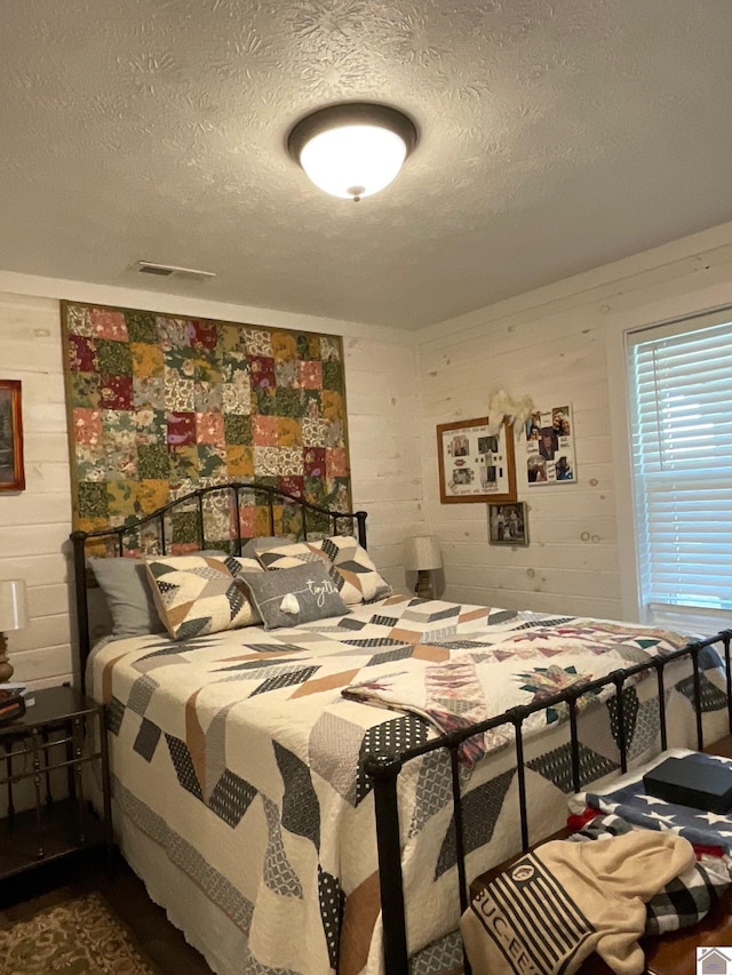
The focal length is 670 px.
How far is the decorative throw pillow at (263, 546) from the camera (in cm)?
338.8
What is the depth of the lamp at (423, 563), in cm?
387.7
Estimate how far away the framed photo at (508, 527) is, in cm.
369.3
